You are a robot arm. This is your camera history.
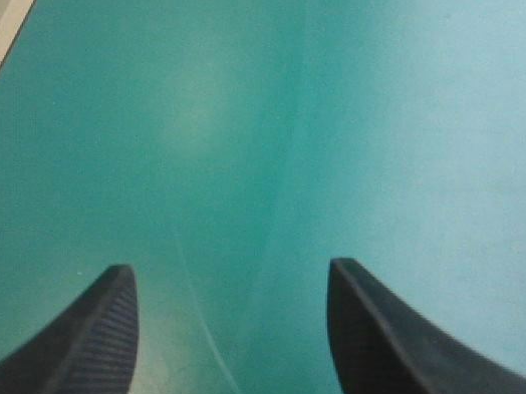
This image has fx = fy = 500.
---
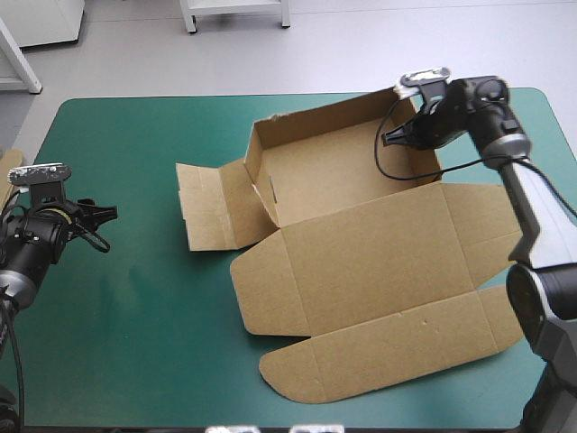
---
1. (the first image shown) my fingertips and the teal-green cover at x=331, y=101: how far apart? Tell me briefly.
approx 17.0 centimetres
